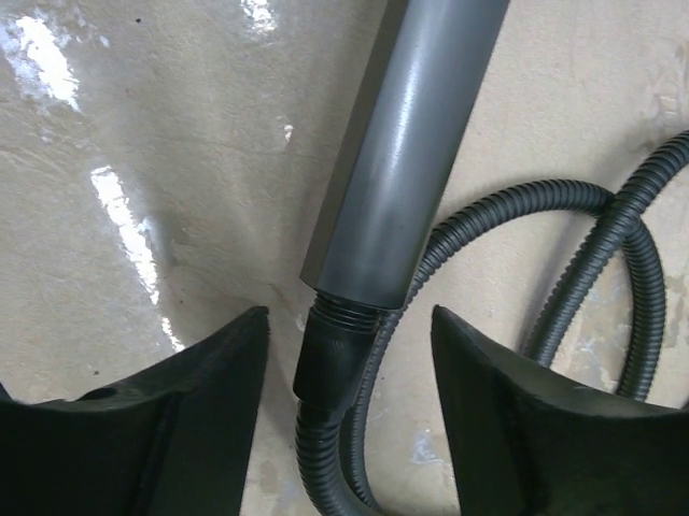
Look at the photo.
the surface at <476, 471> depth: 9 centimetres.
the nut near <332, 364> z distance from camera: 12 centimetres.
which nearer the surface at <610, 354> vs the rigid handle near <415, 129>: The rigid handle near <415, 129>.
